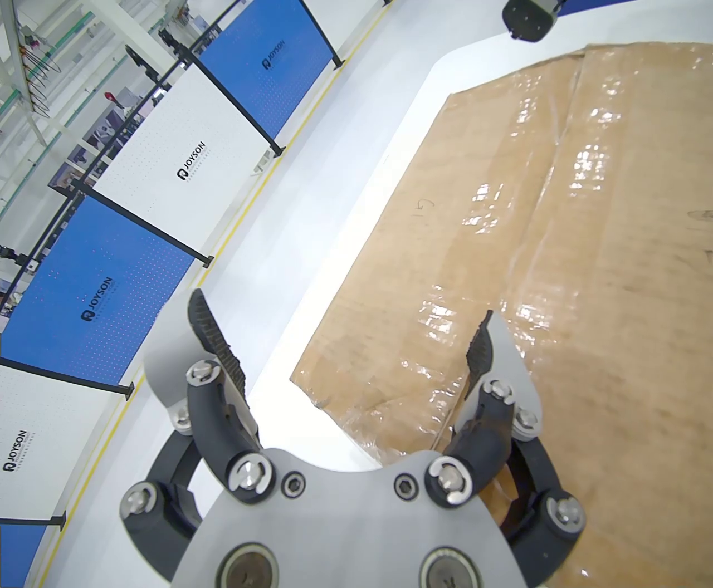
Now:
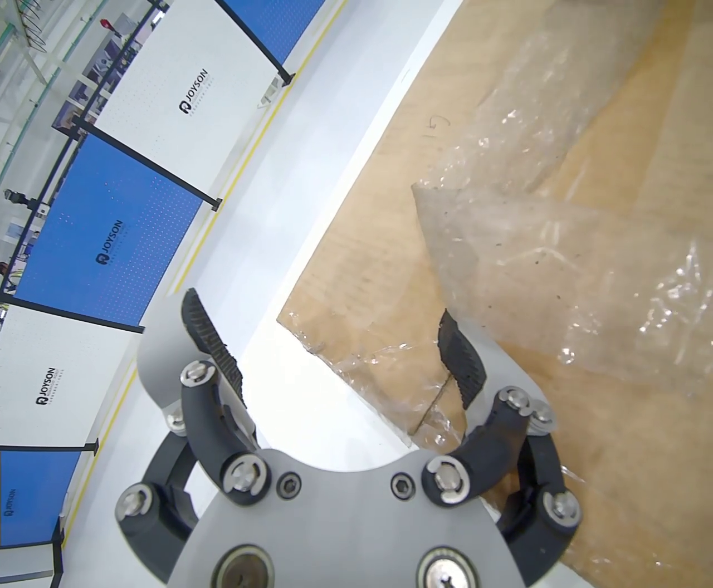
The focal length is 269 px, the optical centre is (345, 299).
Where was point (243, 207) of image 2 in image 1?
[234, 265]
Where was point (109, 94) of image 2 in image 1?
[110, 161]
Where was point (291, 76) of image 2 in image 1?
[281, 148]
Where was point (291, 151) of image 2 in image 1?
[282, 213]
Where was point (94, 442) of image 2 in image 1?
[62, 515]
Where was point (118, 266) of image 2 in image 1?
[103, 323]
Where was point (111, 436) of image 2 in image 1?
[80, 509]
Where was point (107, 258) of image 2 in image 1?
[93, 315]
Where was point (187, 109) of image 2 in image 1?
[184, 176]
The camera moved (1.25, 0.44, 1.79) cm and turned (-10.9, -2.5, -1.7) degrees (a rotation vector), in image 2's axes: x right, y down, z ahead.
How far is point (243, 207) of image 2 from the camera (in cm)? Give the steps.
In image 1: (234, 265)
Lens distortion: small
Without the rotation = (234, 265) rotated by (10.9, 2.5, 1.7) degrees = (245, 209)
Parallax in x = 245 - 243 = 2 px, too small to triangulate
Estimated depth ≈ 219.8 cm
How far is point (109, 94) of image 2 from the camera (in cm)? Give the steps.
In image 1: (110, 161)
Lens distortion: too large to triangulate
Estimated depth ≈ 184.5 cm
